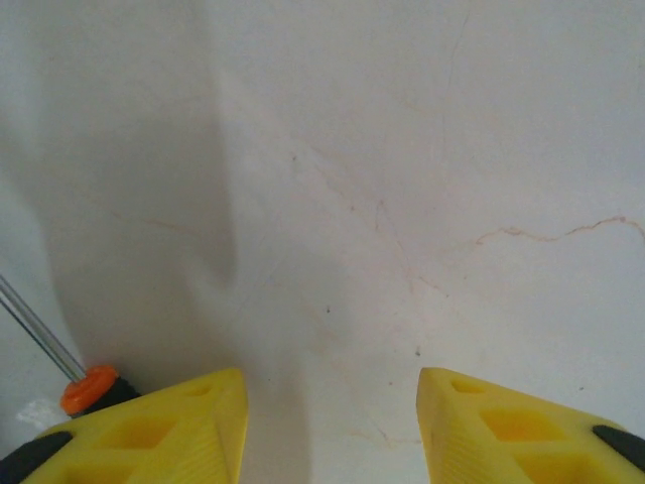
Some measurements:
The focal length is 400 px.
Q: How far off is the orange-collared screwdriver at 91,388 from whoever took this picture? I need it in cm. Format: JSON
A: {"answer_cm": 8.1}
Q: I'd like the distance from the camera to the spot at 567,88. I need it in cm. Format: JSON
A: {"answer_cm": 12.0}
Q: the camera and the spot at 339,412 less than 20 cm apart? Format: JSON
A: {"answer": true}
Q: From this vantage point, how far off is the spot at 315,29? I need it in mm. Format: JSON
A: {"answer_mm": 91}
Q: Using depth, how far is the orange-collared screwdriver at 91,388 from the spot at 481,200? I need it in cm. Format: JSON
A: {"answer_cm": 10.9}
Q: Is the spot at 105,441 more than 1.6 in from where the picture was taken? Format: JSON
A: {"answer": true}
